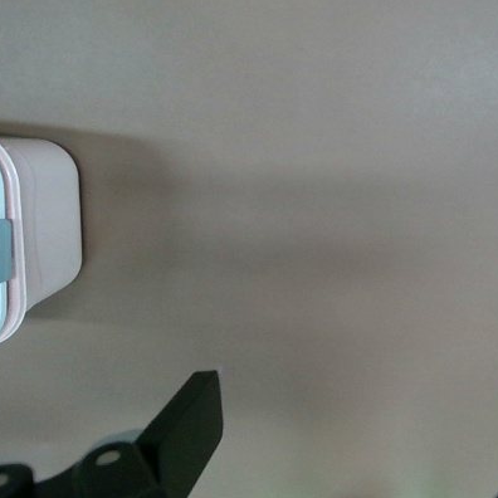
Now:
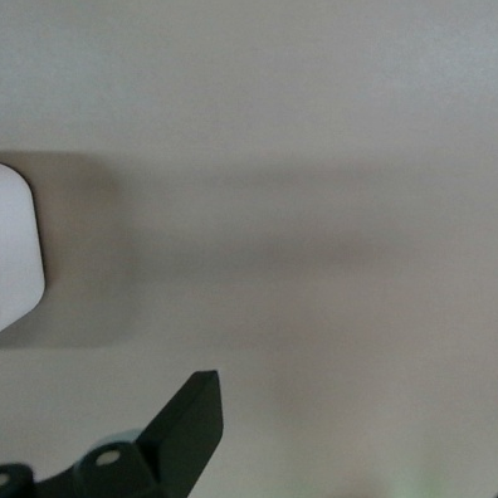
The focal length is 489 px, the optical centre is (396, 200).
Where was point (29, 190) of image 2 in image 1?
[76, 169]
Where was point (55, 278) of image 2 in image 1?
[93, 256]
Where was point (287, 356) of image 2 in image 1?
[307, 350]
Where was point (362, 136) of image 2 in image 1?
[399, 140]
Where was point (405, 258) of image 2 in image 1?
[431, 262]
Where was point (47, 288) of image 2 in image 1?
[84, 265]
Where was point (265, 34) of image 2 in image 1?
[313, 36]
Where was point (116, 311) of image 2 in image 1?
[146, 293]
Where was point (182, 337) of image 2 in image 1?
[208, 324]
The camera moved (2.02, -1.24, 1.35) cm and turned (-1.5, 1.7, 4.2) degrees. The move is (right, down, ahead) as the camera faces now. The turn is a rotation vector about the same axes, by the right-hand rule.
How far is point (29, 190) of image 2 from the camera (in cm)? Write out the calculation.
Match in image 1: (76, 169)
Lens distortion: too large to triangulate
Depth by eye ≈ 59.5 cm
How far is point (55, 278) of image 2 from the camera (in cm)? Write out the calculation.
Match in image 1: (93, 256)
Lens distortion: small
Corrected for the turn = (93, 256) rotated by (1.5, -1.7, -4.2) degrees = (78, 267)
Shift in x = 78 - 55 = 23 px
Pixels from centre = 78 - 396 = -318 px
Depth = (focal length · move right - pixels from centre · move ahead) / shift = (489 · 2.02 - (-318) · 1.35) / 23 = (987.78 - (-429.3)) / 23 = 1417.08 / 23 = 61.6 cm
